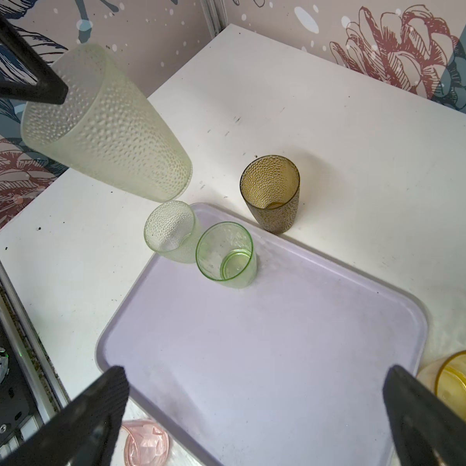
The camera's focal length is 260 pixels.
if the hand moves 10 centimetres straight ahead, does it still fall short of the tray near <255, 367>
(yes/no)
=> Yes
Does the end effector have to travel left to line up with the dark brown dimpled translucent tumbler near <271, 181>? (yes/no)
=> No
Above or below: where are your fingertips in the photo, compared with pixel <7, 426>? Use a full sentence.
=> The fingertips appear above pixel <7, 426> in the photo.
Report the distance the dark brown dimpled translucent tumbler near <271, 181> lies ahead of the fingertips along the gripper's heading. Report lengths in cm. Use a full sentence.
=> For the fingertips to be even with the dark brown dimpled translucent tumbler near <271, 181>, the arm must advance 31.0 centimetres.
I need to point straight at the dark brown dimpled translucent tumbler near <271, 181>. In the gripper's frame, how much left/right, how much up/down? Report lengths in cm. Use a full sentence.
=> The alignment correction needed for the dark brown dimpled translucent tumbler near <271, 181> in the gripper's own frame is 2.7 centimetres to the right and 2.8 centimetres down.
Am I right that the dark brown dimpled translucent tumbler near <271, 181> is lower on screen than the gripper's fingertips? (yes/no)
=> No.
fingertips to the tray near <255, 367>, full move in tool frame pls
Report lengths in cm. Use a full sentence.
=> The hand-frame displacement from the fingertips to the tray near <255, 367> is 0.2 centimetres to the right, 21.2 centimetres down and 16.2 centimetres forward.
